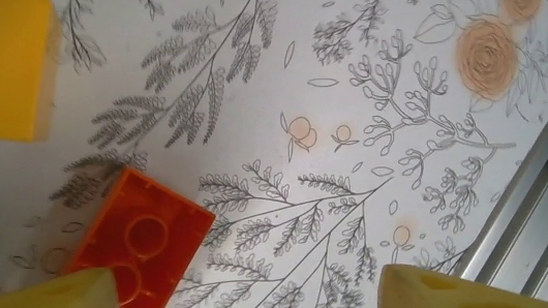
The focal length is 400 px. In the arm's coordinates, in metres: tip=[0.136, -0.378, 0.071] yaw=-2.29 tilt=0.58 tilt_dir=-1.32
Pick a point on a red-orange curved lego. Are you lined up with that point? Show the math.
Red-orange curved lego: pixel (129, 240)
Going straight down, the gripper lands at: (204, 244)
Gap right in the image ≈ -0.024 m
Gap up in the image ≈ 0.004 m
Image right, in the arm's axes = (cos(yaw), sin(yaw)) = (cos(-2.29), sin(-2.29)) = (-0.659, -0.752)
Image up, in the arm's axes = (-sin(yaw), cos(yaw)) = (0.752, -0.659)
Move = gap right × image right + gap up × image up = -0.024 × (-0.659, -0.752) + 0.004 × (0.752, -0.659) = (0.019, 0.015) m
New position = tip + move = (0.136, -0.378) + (0.019, 0.015) = (0.155, -0.363) m
Distance to move = √(0.019² + 0.015²) = 0.024 m
Lined up (within 0.02 m)? 0.024 ≥ 0.02, so no
